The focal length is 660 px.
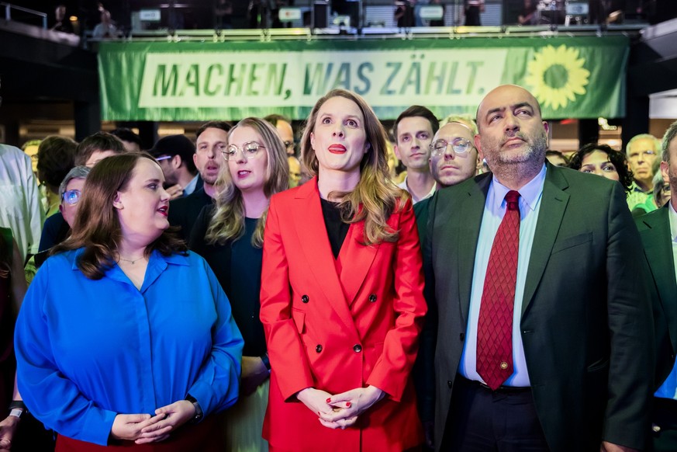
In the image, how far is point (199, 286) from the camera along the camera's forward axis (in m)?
2.36

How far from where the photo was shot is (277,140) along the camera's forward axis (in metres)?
3.02

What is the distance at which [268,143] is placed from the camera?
297 cm

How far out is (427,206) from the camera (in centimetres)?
281

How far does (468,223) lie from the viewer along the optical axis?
2293 millimetres

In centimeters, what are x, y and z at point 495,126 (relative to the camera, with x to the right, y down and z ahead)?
(54, -34, 228)

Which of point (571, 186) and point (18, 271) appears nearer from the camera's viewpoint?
point (571, 186)

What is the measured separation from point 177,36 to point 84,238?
802cm

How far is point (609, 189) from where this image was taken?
2.12 meters

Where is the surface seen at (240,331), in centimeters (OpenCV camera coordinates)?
(-40, 42, 267)

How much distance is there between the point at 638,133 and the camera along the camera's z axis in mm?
9102

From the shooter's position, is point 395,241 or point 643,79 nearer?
point 395,241

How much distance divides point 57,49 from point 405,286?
874 cm

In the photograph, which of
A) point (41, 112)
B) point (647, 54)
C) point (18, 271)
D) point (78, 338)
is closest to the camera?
point (78, 338)

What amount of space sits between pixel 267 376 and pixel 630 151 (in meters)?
4.09

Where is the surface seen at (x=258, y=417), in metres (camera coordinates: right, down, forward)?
(-0.32, 0.78, 2.70)

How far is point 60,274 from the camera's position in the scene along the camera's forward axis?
87.0 inches

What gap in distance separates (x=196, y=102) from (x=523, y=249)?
7.60 metres

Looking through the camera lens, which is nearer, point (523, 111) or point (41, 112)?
point (523, 111)

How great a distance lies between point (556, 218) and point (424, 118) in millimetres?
1637

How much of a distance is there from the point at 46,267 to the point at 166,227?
0.41 meters

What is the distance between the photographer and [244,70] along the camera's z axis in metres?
8.98

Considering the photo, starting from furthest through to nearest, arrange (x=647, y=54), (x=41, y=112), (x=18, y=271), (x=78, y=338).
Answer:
(x=41, y=112), (x=647, y=54), (x=18, y=271), (x=78, y=338)
